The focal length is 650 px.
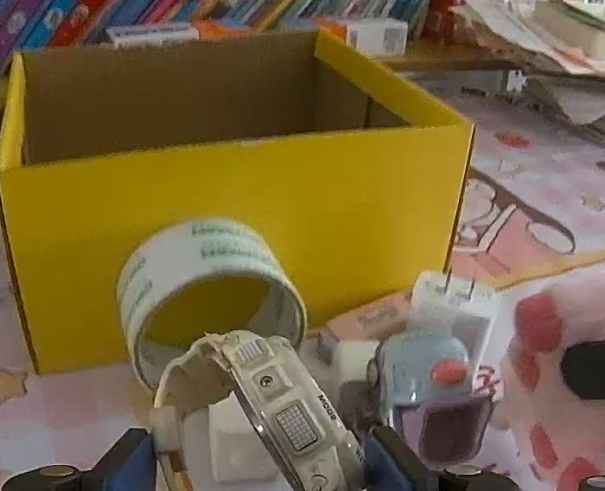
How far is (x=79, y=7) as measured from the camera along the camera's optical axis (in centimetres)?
61.2

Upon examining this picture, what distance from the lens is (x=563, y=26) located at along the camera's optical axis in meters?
0.66

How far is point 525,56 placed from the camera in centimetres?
63.5

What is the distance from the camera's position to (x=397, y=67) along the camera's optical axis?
723 millimetres

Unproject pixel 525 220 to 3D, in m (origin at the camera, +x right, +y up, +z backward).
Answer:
(0.178, 0.021, -0.495)

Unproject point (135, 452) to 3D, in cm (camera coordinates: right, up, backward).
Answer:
(-3.2, -4.0, -11.7)

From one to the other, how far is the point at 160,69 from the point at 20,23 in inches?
9.73

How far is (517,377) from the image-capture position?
0.21 m

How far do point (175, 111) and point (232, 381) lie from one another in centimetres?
37.4

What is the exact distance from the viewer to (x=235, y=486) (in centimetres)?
26.7

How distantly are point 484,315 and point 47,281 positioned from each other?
0.21 m

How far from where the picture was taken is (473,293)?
1.043 ft

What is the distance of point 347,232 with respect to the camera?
13.12 inches

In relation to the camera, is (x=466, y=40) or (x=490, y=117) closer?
(x=490, y=117)

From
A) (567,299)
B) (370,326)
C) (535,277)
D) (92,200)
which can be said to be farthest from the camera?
(535,277)

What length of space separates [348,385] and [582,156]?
45.7 cm

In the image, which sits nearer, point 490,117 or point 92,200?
point 92,200

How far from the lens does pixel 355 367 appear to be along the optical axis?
0.987 ft

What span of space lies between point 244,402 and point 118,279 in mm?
184

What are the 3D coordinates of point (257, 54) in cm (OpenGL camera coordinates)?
(-3.3, 14.7, -48.1)

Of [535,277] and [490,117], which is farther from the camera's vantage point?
[490,117]

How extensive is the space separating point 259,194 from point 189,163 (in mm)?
38

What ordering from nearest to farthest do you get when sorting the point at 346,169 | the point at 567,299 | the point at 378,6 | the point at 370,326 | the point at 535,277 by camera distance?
the point at 567,299 < the point at 346,169 < the point at 370,326 < the point at 535,277 < the point at 378,6
